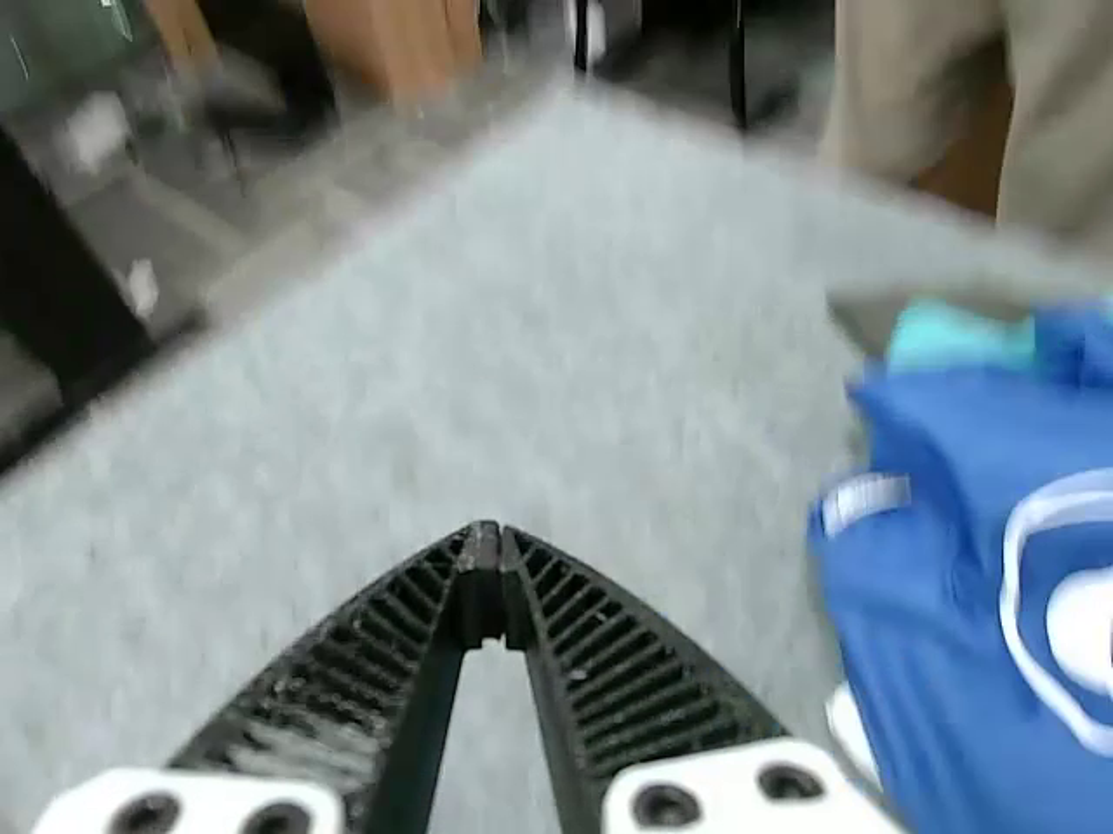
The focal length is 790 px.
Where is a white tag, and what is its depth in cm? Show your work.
Position in the image: (872, 494)
Edge pixels: (822, 515), (908, 479)
Apparent span = sqrt((908 - 822)^2 + (515 - 479)^2) = 93 px
Physical span: about 3.7 cm
Depth = focal length * physical span / apparent span = 790 * 3.7 / 93 = 31.4 cm
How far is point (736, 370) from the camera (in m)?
0.41
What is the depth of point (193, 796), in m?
0.07
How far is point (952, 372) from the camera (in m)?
0.32
